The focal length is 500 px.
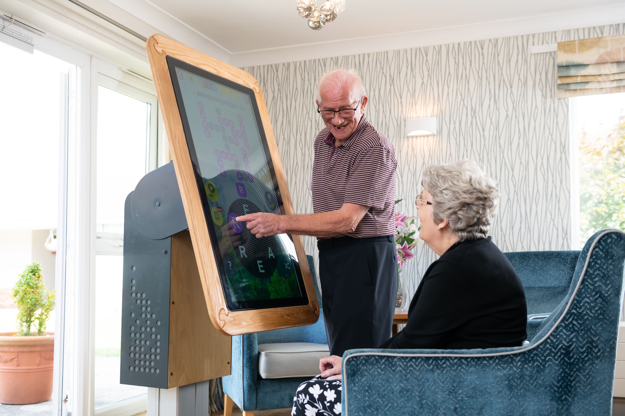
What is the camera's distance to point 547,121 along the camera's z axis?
3.38 meters

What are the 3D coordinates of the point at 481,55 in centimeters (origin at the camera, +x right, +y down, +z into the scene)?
(119, -107, 350)

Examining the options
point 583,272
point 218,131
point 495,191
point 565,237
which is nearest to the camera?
point 583,272

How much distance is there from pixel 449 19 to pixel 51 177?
9.10 feet

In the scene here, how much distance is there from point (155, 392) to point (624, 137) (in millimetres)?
3316

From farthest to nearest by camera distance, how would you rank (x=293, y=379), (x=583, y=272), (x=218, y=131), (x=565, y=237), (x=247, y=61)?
(x=247, y=61), (x=565, y=237), (x=293, y=379), (x=218, y=131), (x=583, y=272)

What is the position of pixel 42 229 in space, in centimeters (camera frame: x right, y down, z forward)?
(-202, 16, 373)

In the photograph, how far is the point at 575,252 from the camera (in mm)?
2896

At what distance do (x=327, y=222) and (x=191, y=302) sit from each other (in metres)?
0.48

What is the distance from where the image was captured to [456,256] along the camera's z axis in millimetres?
1190

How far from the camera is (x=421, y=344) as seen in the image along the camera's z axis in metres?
1.18

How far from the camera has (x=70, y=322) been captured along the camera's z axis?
9.05 ft

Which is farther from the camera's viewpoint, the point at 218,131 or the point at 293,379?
the point at 293,379

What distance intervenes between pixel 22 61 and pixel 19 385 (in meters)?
1.95

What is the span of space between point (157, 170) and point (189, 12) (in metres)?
2.16

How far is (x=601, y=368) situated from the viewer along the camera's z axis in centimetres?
105

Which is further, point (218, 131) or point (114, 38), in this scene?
point (114, 38)

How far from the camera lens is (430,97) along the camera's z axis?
3.61 meters

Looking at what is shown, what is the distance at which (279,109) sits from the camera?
3.97 meters

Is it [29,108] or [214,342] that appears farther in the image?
[29,108]

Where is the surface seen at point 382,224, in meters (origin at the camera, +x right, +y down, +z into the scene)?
(0.23, 0.06, 1.64)

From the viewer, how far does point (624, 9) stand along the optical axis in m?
3.21

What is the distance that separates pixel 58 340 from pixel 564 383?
2594mm
